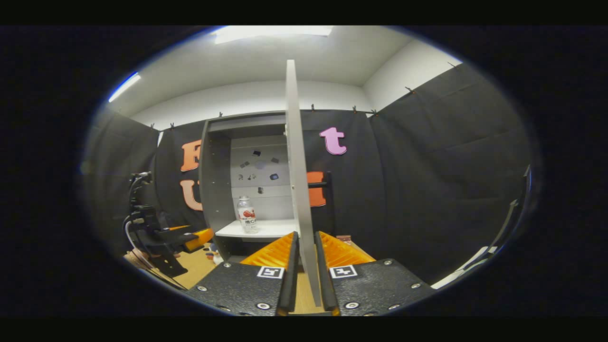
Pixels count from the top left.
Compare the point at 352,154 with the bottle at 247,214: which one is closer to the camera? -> I'd say the bottle at 247,214.
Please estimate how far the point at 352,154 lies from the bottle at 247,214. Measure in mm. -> About 963 millimetres apart.
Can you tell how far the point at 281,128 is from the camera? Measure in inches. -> Looks like 28.7 inches.
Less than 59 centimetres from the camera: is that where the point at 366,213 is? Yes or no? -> No
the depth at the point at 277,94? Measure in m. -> Estimated at 1.503 metres.
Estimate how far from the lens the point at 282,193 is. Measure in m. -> That's 0.932 metres.
